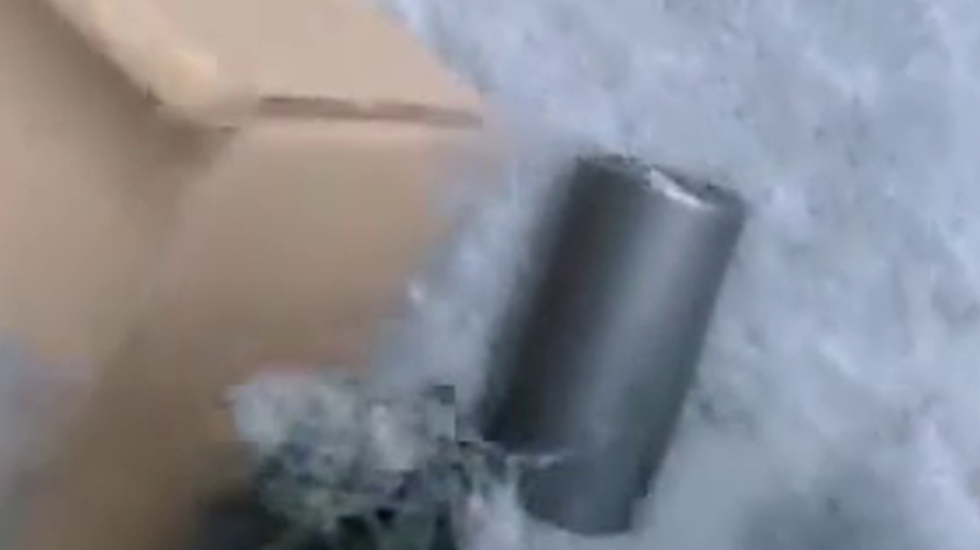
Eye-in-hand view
the dark grey cylindrical metal sleeve seen at 603,338 span	1.4in
sensor-to-dark grey cylindrical metal sleeve seen at 603,338 distance	5.7in
width (the dark grey cylindrical metal sleeve seen at 603,338)	0.7in
